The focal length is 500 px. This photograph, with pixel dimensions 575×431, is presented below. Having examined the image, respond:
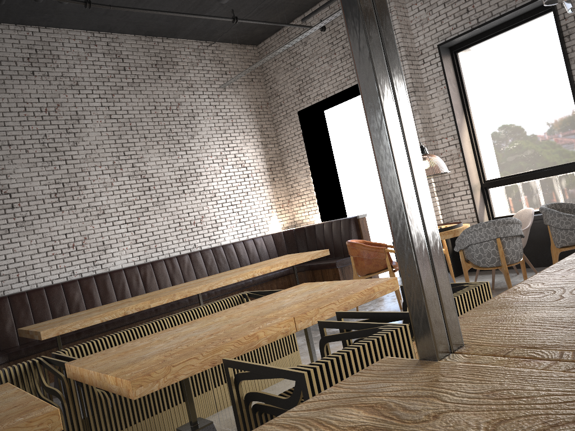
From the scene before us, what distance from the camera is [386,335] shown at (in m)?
2.23

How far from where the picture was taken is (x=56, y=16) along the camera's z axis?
24.2 feet

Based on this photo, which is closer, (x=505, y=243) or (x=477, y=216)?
(x=505, y=243)

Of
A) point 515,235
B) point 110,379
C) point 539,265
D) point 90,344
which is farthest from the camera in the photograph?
point 539,265

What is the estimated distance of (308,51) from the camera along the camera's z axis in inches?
364

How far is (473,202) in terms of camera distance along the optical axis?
715 cm

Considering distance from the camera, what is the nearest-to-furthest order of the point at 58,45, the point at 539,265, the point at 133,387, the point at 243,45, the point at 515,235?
the point at 133,387 → the point at 515,235 → the point at 539,265 → the point at 58,45 → the point at 243,45

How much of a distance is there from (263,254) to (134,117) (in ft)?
10.6

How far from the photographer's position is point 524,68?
6.72 m

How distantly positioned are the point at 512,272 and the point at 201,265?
464cm

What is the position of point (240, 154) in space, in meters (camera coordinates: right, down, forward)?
(-0.91, -0.98, 9.61)

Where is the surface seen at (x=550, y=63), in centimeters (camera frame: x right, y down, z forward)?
(342, -185, 647)

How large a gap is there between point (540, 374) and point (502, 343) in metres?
0.15

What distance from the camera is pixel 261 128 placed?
10057 millimetres

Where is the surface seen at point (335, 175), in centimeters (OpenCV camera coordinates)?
(97, -61, 1009)

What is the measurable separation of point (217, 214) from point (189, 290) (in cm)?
315

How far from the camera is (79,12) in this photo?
24.3ft

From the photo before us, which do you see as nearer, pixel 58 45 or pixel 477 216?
pixel 477 216

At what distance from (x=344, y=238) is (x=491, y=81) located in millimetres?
3353

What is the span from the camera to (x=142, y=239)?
8070 millimetres

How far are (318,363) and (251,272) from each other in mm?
4678

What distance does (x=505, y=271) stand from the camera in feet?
15.4

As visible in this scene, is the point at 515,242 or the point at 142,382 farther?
the point at 515,242
